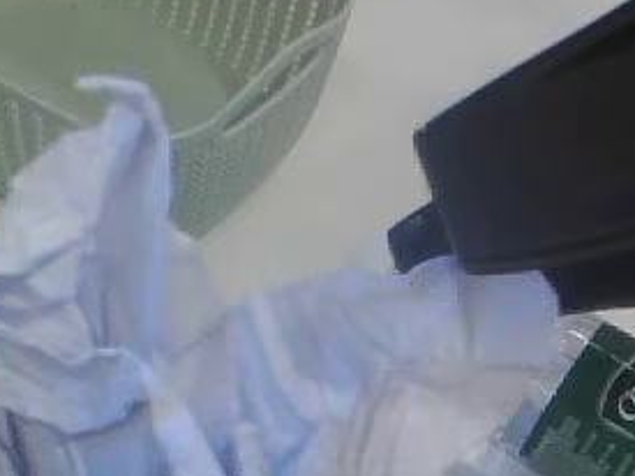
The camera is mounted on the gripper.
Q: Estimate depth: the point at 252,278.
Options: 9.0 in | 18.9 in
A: 18.9 in
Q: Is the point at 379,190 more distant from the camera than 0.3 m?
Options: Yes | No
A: Yes
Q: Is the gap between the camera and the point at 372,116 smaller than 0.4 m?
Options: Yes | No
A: No
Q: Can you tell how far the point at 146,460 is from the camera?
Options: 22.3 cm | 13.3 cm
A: 13.3 cm
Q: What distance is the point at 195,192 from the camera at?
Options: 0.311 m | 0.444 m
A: 0.444 m
